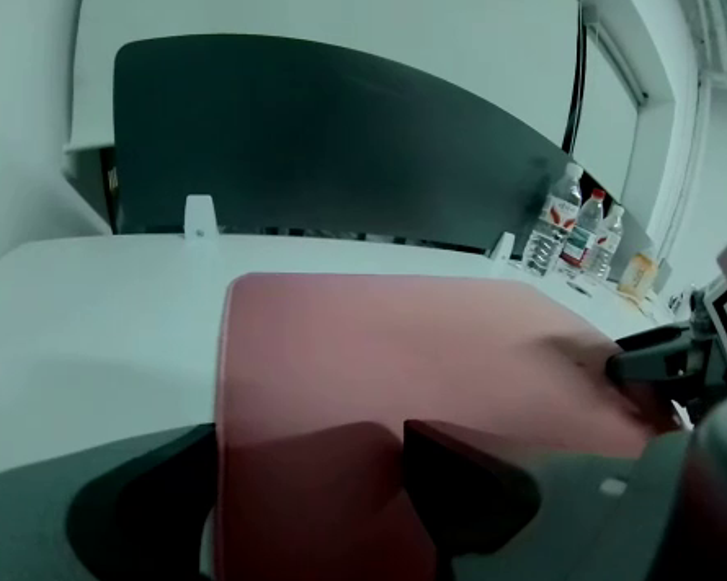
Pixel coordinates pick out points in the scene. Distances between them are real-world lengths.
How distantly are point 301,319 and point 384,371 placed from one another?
81mm

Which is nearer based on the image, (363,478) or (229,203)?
(363,478)

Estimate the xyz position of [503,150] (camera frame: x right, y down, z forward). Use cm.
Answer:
(24.1, -23.1, 37.2)

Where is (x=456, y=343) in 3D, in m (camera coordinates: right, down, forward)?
(0.058, 0.032, 0.151)

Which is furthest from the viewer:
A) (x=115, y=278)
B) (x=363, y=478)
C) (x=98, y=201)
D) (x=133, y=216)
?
(x=98, y=201)

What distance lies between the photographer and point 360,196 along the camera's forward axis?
0.34m

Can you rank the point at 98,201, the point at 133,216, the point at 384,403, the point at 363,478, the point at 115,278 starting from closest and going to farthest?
the point at 363,478
the point at 384,403
the point at 115,278
the point at 133,216
the point at 98,201

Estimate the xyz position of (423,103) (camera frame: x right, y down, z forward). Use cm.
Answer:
(9.0, -25.2, 29.7)

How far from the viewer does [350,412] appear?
0.10 m

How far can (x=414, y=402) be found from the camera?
0.381 ft

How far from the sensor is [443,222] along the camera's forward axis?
41.2 cm

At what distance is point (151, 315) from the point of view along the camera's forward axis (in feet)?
0.47

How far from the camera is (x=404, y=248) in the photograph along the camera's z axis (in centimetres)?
40.3

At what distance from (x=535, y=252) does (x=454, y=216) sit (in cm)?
20.4

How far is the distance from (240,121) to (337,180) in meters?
0.14

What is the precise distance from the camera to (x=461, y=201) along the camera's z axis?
0.40m

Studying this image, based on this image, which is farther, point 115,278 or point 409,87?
point 409,87

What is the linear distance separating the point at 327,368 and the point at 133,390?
0.12 meters

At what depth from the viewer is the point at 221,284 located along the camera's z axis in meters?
0.20

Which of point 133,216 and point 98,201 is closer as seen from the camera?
point 133,216

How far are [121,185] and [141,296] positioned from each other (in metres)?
0.19

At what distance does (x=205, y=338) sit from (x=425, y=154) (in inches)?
14.15

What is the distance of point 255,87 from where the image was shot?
223mm
